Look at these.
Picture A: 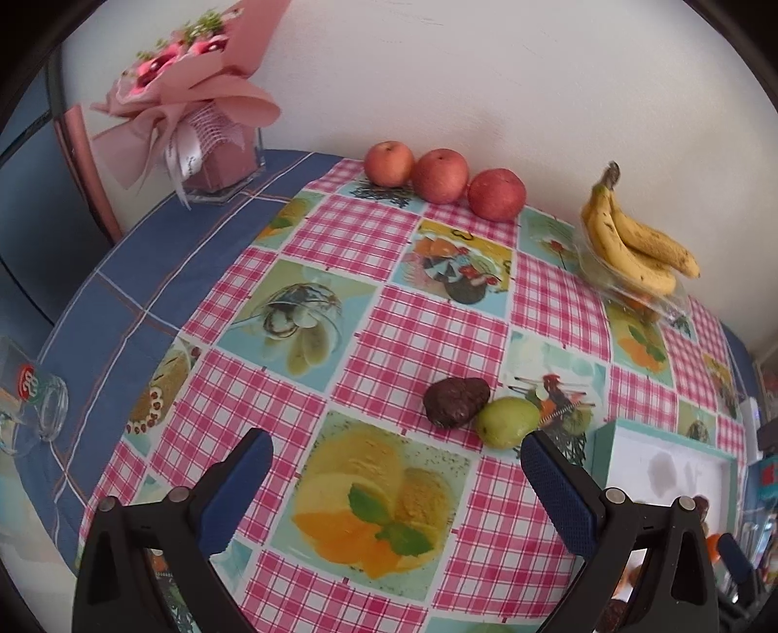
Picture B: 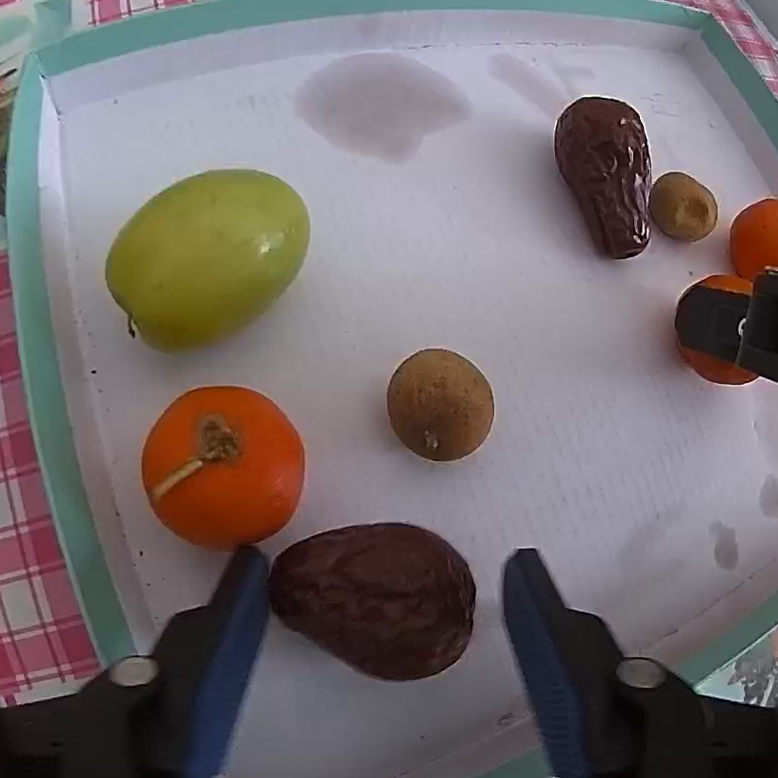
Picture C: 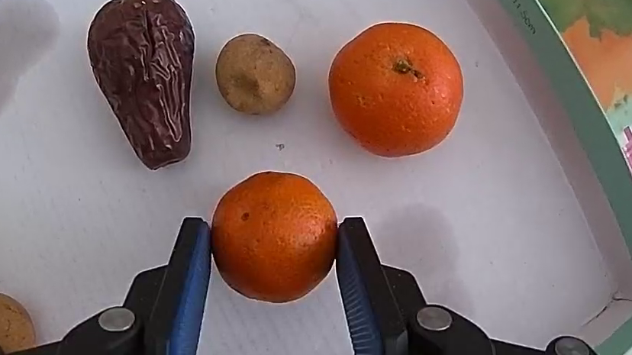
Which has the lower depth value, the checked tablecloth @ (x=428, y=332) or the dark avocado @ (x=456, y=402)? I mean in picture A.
It's the dark avocado.
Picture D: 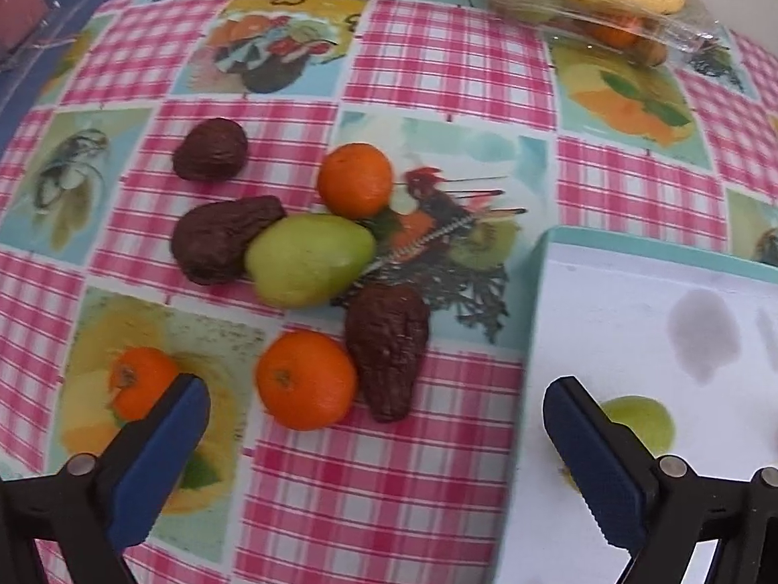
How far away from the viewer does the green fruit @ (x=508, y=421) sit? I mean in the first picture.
About 179 mm from the camera.
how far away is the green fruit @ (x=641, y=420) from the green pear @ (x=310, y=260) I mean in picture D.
Roughly 137 mm.
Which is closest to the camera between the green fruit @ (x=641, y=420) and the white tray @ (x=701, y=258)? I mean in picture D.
The green fruit sits closer.
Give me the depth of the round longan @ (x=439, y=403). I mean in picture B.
Looks like 128 mm.
